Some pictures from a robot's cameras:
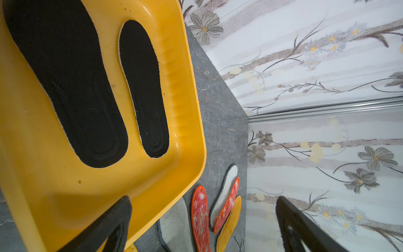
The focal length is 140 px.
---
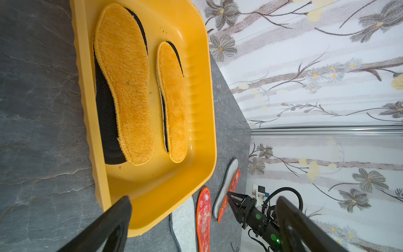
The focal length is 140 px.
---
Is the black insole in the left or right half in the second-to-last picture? left
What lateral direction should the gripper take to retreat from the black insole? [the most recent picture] right
